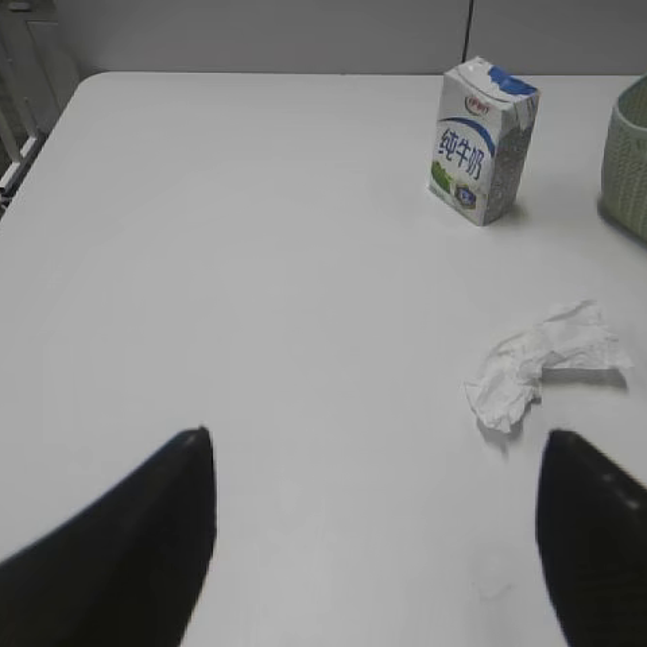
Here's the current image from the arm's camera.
How far to the left or right of where the gripper is pointing is the white waste paper wad at pixel [570, 340]? Tell me briefly.
=> Should be 13.0 centimetres to the right.
distance camera the white waste paper wad at pixel [570, 340]
Tell me briefly.
=> Roughly 42.9 centimetres.
